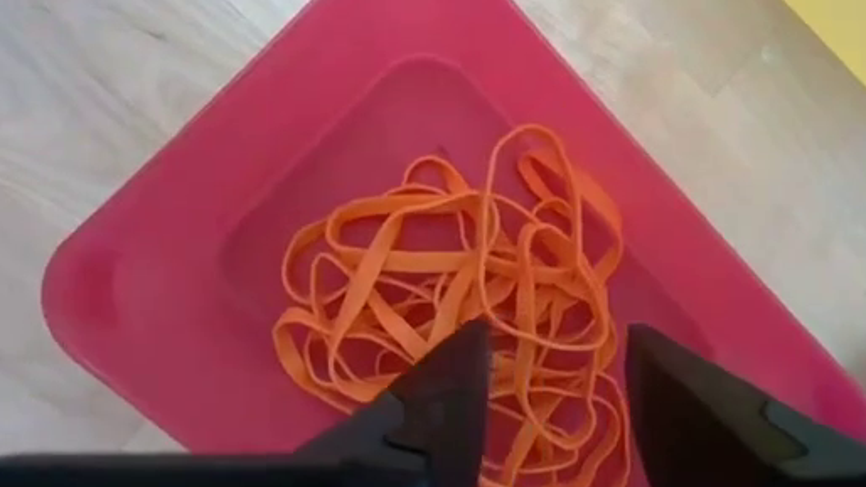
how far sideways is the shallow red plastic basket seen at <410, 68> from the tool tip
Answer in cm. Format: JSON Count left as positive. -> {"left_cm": 4.5}
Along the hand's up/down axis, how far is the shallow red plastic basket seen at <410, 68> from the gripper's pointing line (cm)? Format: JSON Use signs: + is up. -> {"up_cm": 4.8}
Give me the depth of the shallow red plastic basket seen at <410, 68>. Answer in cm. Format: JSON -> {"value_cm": 18.5}
